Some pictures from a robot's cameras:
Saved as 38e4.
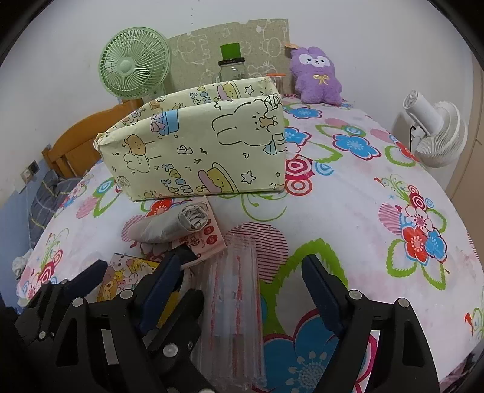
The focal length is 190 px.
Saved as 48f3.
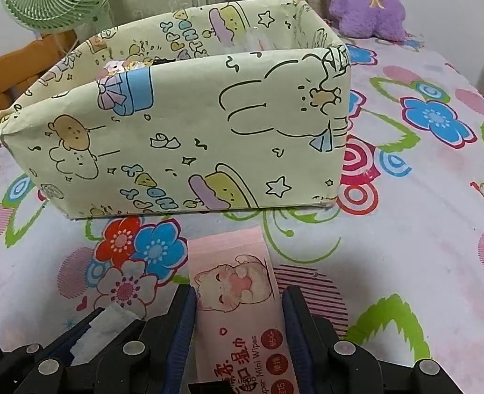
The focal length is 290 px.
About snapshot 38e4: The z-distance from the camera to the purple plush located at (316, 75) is 14.7 in.
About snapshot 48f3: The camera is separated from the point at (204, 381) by 3.7 in.
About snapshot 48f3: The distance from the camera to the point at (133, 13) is 19.8 in.
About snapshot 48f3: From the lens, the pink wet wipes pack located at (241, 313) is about 4.4 in away.
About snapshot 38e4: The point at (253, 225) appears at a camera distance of 6.4 in.
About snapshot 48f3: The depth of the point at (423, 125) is 8.6 in.
